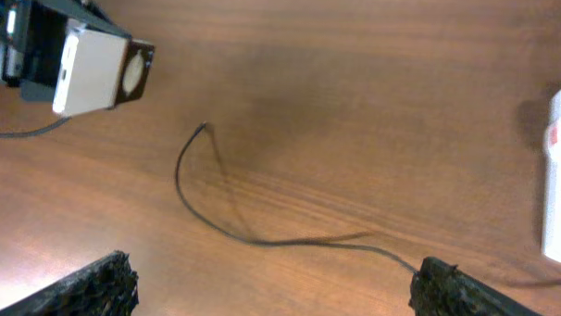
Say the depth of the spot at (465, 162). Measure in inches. Roughly 14.7 in.
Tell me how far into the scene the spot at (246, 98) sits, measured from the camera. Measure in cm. About 49.2 cm.
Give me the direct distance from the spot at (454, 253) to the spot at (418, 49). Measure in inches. Around 11.7 in.
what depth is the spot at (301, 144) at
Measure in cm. The depth is 43.5 cm.
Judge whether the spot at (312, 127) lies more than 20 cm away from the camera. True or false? true
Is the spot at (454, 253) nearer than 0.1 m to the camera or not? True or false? false
